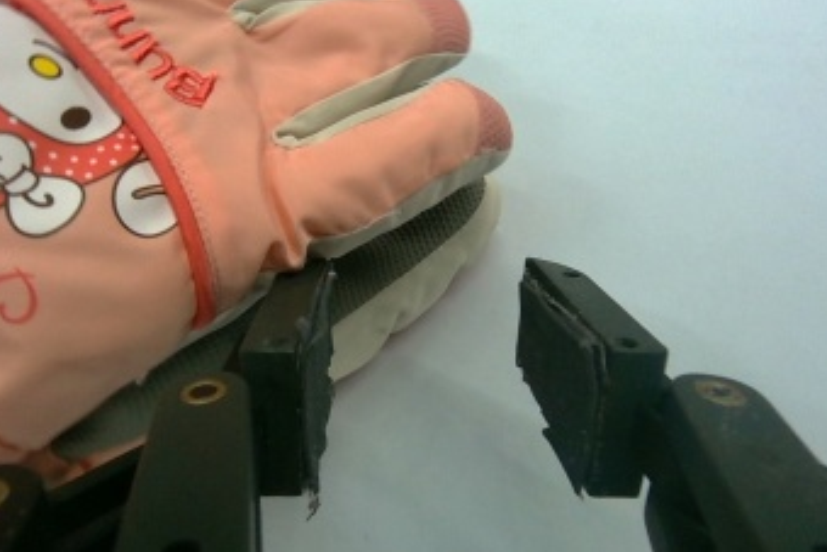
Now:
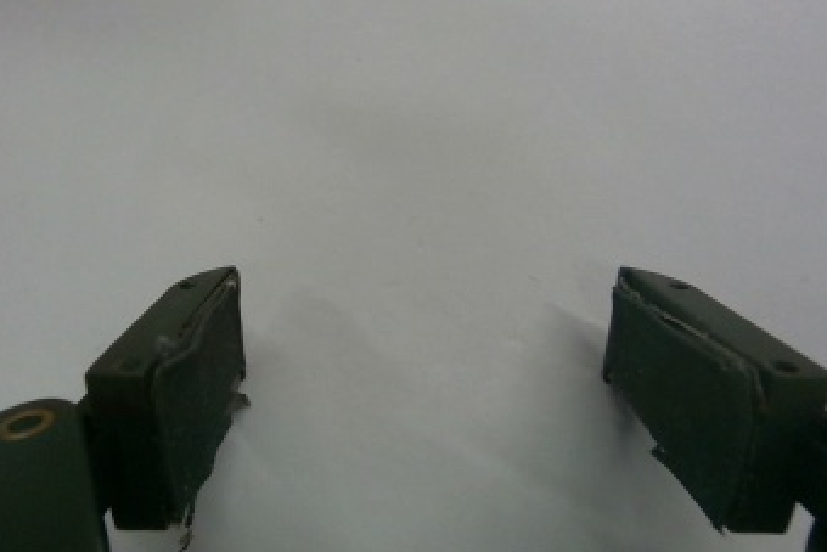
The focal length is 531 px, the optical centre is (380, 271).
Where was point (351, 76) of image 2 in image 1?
[438, 347]
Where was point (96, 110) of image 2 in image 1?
hidden
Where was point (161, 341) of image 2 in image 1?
on the gripper
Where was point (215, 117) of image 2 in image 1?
hidden
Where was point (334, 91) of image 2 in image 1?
[423, 366]
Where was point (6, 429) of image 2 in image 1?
on the gripper
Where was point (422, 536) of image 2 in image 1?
out of view
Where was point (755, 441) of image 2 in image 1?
on the gripper
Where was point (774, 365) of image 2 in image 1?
on the gripper
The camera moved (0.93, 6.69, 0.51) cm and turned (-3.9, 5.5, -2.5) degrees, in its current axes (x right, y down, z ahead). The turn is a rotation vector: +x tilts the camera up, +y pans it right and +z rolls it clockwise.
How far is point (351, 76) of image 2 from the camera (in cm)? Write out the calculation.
Same point in image 1: (438, 347)
Lens distortion: small
With the camera's turn undone = (438, 347) rotated by (3.9, -5.5, 2.5) degrees = (384, 311)
Disparity in y = 311 − 76 = 235 px
Pixels from centre = 311 − 271 = 40 px
Depth = (focal length × move down − pixels from centre × move ahead) ÷ disparity = (531 × 6.69 − 40 × 0.51) ÷ 235 = (3552.39 − 20.4) ÷ 235 = 3531.99 ÷ 235 = 15.0 cm
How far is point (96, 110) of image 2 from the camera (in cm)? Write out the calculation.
Same point in image 1: hidden, so can't triangulate
Depth ≈ 14.3 cm
